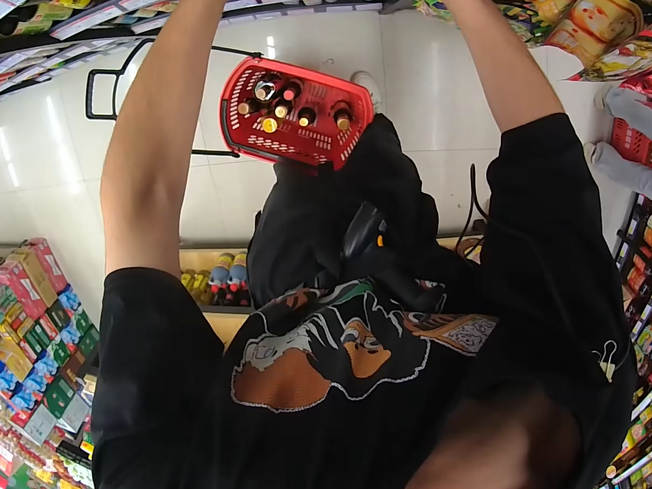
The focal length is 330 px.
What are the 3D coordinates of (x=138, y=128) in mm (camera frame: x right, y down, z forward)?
(-145, -88, 216)

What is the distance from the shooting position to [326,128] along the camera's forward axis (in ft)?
3.945

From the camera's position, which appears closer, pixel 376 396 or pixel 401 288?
pixel 376 396

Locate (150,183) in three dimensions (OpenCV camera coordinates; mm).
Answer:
(-141, -47, 237)

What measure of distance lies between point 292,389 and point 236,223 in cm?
138.1

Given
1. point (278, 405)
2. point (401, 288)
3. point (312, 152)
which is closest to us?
point (278, 405)

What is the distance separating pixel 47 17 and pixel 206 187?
1109 millimetres

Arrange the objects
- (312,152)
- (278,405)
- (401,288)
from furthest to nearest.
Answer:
1. (312,152)
2. (401,288)
3. (278,405)

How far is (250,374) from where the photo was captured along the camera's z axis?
254 mm

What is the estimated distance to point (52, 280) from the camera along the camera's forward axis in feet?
4.936

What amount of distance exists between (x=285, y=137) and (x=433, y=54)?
704 millimetres

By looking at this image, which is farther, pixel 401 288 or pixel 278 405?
pixel 401 288

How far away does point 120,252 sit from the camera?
217 millimetres

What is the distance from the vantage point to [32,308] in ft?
4.543

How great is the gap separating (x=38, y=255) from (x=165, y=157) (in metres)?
1.987

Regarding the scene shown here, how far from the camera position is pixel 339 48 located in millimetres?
1092

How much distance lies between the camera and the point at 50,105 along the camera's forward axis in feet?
8.762

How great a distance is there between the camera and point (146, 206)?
235mm

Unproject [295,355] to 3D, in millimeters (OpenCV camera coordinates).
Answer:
(-23, 92, 265)

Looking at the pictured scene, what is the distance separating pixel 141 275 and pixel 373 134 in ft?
2.324

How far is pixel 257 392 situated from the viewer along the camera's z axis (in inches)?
8.89

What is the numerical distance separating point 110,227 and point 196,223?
140.2cm
